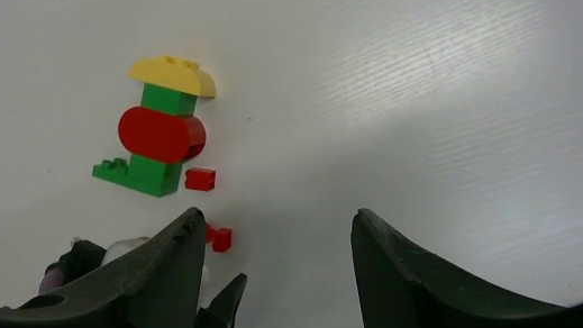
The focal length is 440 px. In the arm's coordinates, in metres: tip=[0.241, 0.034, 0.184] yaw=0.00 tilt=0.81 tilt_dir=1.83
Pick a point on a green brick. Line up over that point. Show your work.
Green brick: at (171, 101)
Going straight down, the gripper lands at: (343, 163)
Gap right in the picture ≈ -0.125 m
Gap up in the picture ≈ 0.047 m
Picture right, in the arm's axes = (cos(yaw), sin(yaw)) = (cos(0.00), sin(0.00)) = (1.000, 0.000)
Picture up, in the arm's axes = (-sin(yaw), cos(yaw)) = (0.000, 1.000)
Move = gap right × picture right + gap up × picture up = -0.125 × (1.000, 0.000) + 0.047 × (0.000, 1.000) = (-0.125, 0.047) m
Goal = tip + move = (0.241, 0.034) + (-0.125, 0.047) = (0.116, 0.081) m
Distance to move = √((-0.125)² + 0.047²) = 0.134 m
Lined up before the move (within 0.02 m)? 0.134 ≥ 0.02, so no
